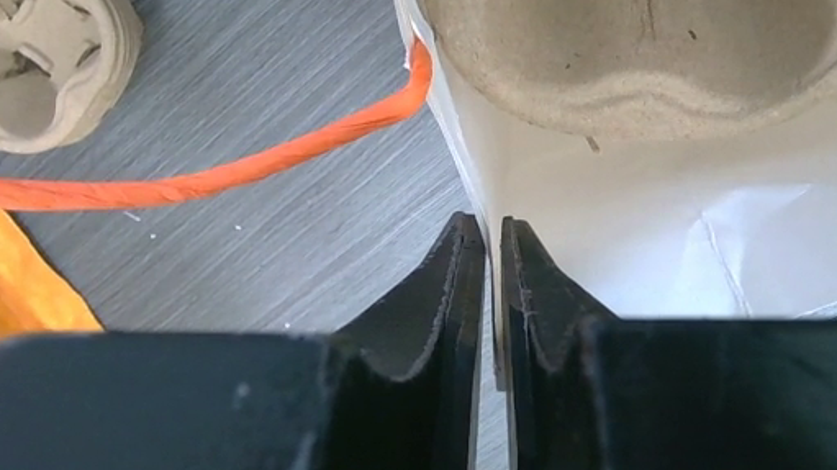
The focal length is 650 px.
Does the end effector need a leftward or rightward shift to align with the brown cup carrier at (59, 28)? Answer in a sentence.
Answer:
I'm going with left.
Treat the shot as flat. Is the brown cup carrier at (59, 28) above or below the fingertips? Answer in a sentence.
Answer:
In the shot, the brown cup carrier at (59, 28) is above the fingertips.
